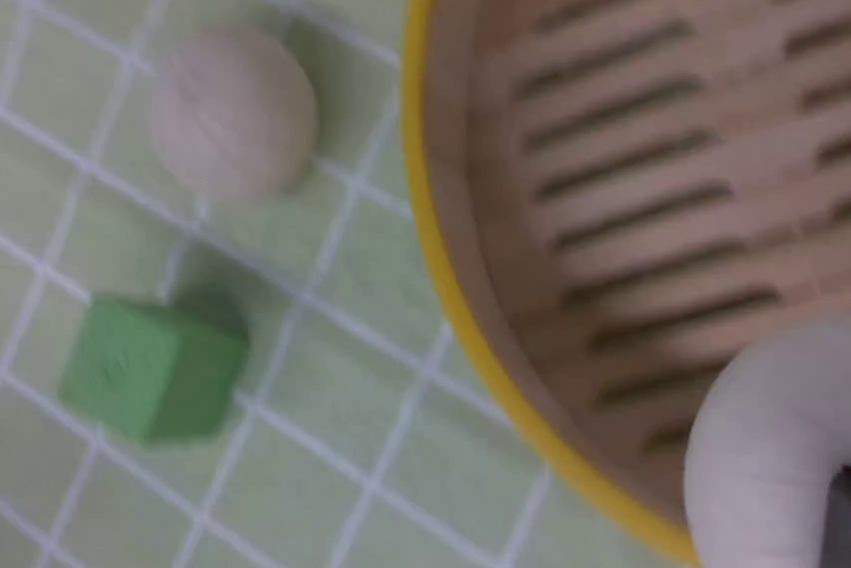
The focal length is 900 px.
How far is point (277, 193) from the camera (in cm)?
29.5
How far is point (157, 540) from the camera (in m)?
0.305
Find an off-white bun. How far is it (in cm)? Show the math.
Position in the image: (233, 96)
Opposite edges: (233, 27), (233, 199)
Span in pixels = 199 - 27 = 172 px
Real span ≈ 5.1 cm
Depth = focal length · real span / span in pixels = 900 · 5.1 / 172 = 26.7 cm
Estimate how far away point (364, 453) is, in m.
0.286
